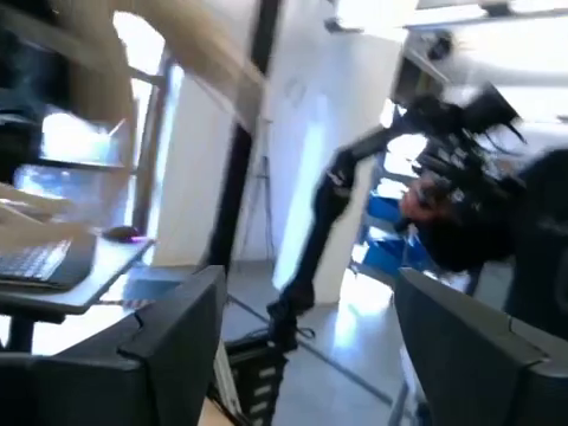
Of the two, point (191, 150) and point (530, 57), the farther is point (530, 57).
Point (355, 284) and point (252, 59) are 347 centimeters apart.
From point (449, 301) to point (530, 57) it is 513 centimeters.
In camera coordinates, point (252, 59) has a depth of 62 centimeters.
Depth comparison of point (355, 284) and point (449, 301): the farther is point (355, 284).
From where the picture was taken, point (475, 32) is about 424 centimeters away.
